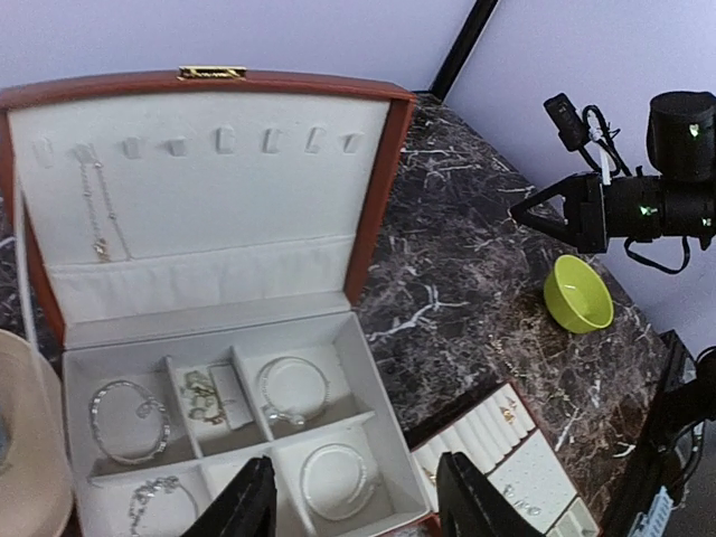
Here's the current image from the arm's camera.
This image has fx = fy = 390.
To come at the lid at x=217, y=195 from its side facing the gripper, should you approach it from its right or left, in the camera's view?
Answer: right
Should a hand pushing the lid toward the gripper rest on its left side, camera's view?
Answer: yes
